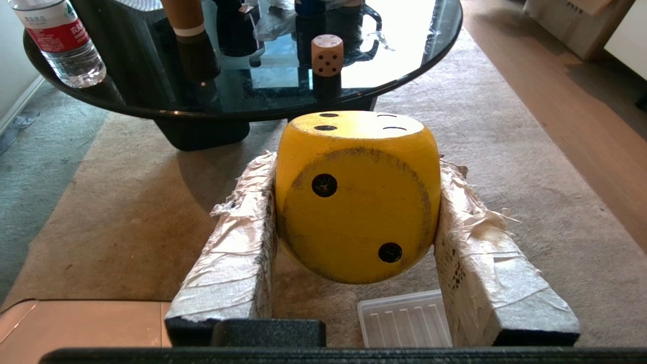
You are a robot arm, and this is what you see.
What's nearer the camera in this picture, point [67, 224] or point [332, 103]?
=> point [332, 103]
Point to any carpet. If something is missing from the image, reply "NOT_FOUND".
=> [505, 167]
